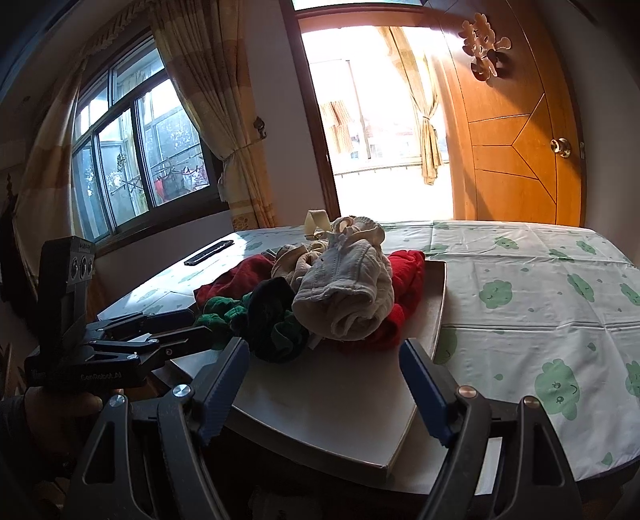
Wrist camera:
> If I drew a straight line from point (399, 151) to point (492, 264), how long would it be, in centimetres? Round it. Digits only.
252
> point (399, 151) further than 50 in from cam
yes
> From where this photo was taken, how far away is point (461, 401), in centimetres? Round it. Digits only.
6
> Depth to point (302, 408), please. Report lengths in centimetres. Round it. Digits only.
18
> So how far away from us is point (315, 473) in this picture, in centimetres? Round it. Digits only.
13
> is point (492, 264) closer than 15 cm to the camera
no
